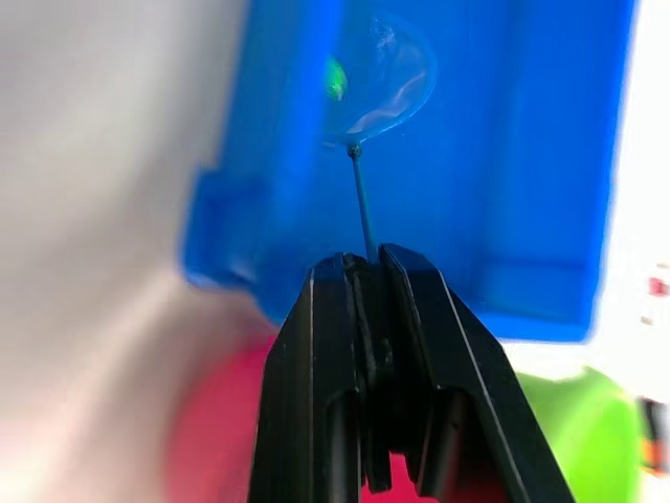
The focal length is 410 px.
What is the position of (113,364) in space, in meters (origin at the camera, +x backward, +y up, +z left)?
(-0.142, -0.040, 0.077)

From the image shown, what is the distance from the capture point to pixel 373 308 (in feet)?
0.229

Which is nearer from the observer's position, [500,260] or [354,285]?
[354,285]

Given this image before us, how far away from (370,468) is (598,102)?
209 millimetres

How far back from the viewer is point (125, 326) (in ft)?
0.469

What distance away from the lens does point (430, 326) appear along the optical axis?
61 millimetres

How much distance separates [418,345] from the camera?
5.9 cm

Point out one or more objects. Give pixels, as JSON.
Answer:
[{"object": "net", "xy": [382, 80]}]

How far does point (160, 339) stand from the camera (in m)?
0.143

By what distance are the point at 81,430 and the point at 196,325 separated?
0.051 meters

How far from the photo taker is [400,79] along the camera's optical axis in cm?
17.0

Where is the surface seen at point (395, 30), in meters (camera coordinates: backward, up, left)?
(-0.171, 0.091, -0.025)

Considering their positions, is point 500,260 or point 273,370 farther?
point 500,260

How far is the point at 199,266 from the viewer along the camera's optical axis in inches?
5.50

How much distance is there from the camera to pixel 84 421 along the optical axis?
138mm

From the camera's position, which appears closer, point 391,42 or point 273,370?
point 273,370

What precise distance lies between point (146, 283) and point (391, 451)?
108 mm

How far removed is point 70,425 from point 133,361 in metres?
0.027
